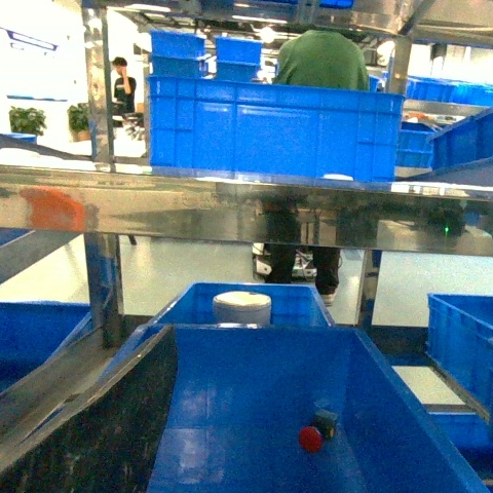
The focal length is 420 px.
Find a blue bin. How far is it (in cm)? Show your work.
Location: (222, 125)
Opposite edges: (151, 120), (396, 138)
Span in the image = sqrt((396 - 151)^2 + (138 - 120)^2) = 246 px
True span: about 40.1 cm
Depth = focal length * true span / span in the image = 420 * 40.1 / 246 = 68.5 cm
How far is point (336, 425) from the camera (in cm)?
67.6
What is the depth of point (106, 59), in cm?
86.9
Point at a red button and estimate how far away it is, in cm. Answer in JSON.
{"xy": [311, 441], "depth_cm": 61.7}
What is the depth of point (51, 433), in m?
0.063
